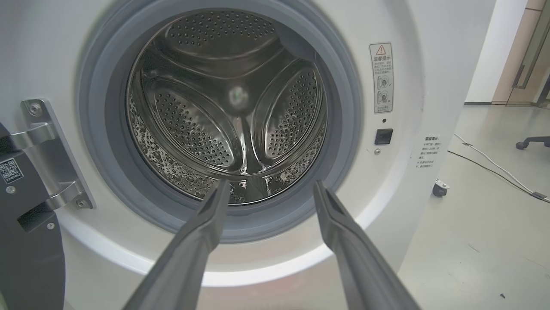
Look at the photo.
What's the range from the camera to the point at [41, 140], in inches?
8.5 inches.
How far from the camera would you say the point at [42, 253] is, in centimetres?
21.1 centimetres.
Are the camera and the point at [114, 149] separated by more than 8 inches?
Yep.
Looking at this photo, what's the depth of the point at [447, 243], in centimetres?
72.6 centimetres.
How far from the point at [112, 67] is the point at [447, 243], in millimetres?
1010 millimetres.
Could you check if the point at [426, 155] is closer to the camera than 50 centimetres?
Yep.
